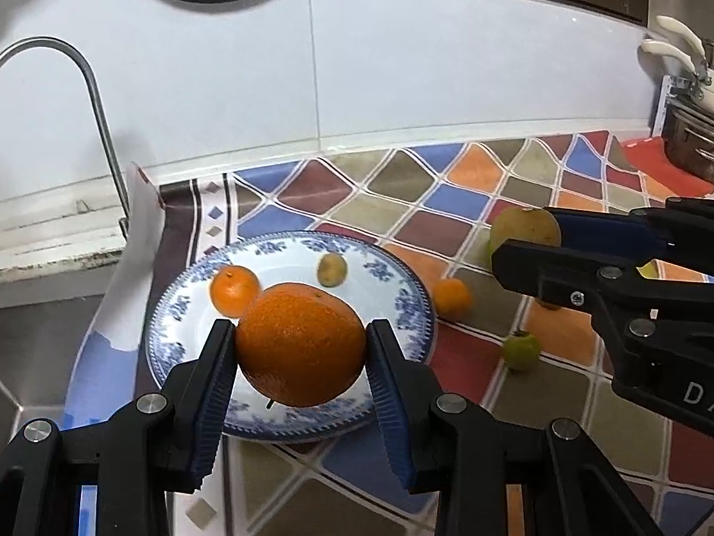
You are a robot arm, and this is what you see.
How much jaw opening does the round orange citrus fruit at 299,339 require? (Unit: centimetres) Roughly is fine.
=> 4 centimetres.
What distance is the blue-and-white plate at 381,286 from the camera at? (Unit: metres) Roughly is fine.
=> 0.32 metres.
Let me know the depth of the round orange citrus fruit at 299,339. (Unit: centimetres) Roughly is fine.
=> 10 centimetres.
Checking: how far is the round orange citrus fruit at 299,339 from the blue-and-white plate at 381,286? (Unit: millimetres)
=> 230 millimetres.
